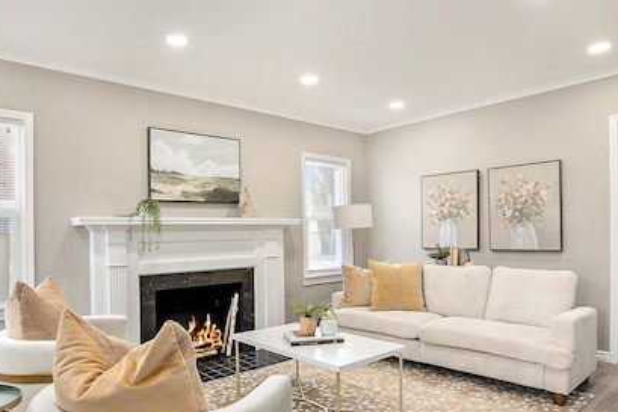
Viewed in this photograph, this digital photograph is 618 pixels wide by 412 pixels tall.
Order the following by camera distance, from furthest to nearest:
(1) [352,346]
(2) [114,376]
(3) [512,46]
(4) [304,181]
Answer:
(4) [304,181], (3) [512,46], (1) [352,346], (2) [114,376]

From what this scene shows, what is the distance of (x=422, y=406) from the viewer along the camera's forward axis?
3073mm

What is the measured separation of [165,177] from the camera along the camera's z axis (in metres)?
4.30

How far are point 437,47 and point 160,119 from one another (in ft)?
8.15

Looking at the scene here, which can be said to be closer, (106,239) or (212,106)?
(106,239)

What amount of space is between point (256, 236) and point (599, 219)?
3226 millimetres

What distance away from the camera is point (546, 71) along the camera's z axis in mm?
4143

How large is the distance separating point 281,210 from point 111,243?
1.98 m

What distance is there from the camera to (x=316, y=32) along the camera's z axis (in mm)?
3291

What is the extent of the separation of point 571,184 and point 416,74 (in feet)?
5.89

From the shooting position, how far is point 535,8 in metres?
2.98

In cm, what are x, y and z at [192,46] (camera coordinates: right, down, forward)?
(-85, -116, 349)

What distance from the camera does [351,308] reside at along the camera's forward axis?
4.62m

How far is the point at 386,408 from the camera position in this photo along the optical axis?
306 centimetres

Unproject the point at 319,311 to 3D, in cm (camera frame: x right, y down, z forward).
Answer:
(7, 75, 319)

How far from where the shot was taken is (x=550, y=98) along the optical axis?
455 cm

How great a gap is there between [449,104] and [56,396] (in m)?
4.75

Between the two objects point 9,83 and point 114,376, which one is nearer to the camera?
point 114,376

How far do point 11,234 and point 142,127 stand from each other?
1423mm

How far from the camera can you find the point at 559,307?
3.72 metres

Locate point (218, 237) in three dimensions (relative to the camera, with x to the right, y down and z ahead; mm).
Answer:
(-892, 323, 4510)

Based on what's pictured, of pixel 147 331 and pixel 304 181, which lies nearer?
pixel 147 331

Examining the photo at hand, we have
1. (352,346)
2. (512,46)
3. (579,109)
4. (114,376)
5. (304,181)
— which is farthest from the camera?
(304,181)
